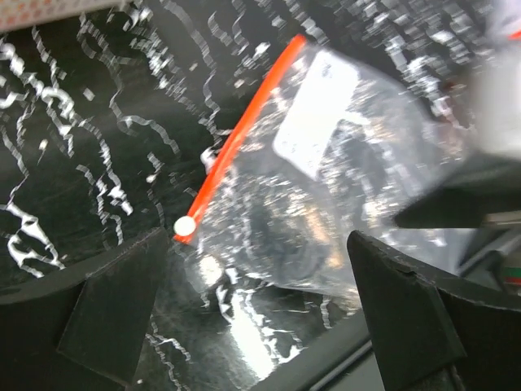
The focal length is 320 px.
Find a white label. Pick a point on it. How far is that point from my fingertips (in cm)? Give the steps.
Where the fingertips would meet: at (257, 239), depth ≈ 14.9 cm
White label: at (324, 94), depth ≈ 36.2 cm
Ahead = object depth − fingertip depth = 36.2 − 14.9 = 21.3 cm
Right of the fingertips ≈ 7.4 cm
Down from the fingertips ≈ -13.9 cm
Distance = √(ahead² + right² + down²) = √(21.3² + 7.4² + (-13.9)²) = 26.5 cm
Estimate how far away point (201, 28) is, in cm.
33.8
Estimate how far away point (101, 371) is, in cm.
8.9
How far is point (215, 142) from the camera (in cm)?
30.7
